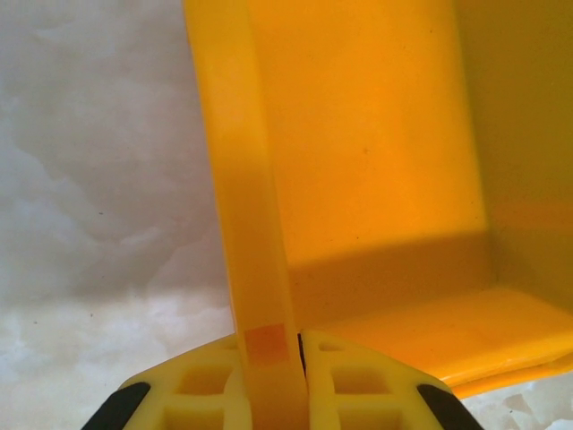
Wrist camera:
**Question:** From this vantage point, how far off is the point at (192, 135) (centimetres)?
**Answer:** 13.1 centimetres.

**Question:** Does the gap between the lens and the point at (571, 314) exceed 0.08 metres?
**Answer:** Yes.

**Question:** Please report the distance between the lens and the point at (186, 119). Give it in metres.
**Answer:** 0.130 metres.

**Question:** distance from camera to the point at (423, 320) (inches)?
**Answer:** 5.2 inches.

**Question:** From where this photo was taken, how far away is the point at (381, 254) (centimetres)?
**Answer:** 14.2 centimetres.

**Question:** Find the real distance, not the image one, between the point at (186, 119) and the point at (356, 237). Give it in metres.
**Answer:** 0.079 metres.

